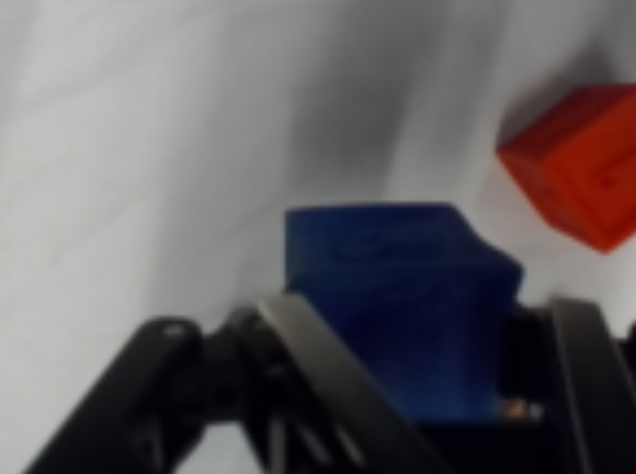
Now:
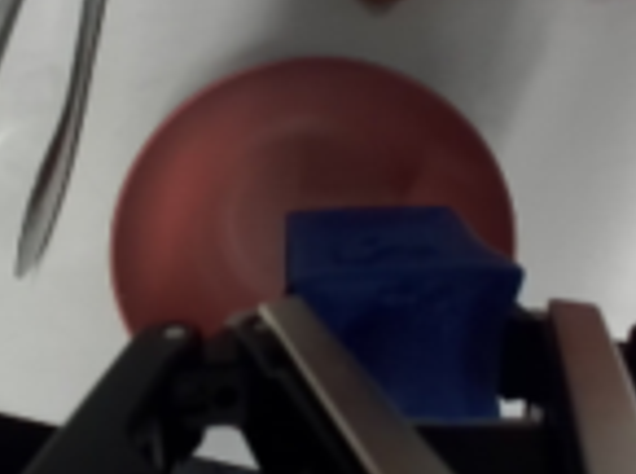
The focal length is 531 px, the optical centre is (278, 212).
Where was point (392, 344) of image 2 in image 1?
moved
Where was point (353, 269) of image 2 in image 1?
moved
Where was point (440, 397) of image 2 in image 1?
moved
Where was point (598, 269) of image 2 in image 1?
out of view
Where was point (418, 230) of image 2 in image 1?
on the gripper
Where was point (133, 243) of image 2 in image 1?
out of view
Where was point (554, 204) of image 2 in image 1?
out of view
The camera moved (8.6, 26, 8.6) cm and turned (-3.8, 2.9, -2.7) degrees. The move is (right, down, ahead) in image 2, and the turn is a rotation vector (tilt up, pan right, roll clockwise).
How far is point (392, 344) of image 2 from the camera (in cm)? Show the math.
In image 1: it moved, so can't triangulate
Estimated depth ≈ 12.8 cm
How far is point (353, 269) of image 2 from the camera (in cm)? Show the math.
In image 1: it moved, so can't triangulate
Estimated depth ≈ 12.6 cm
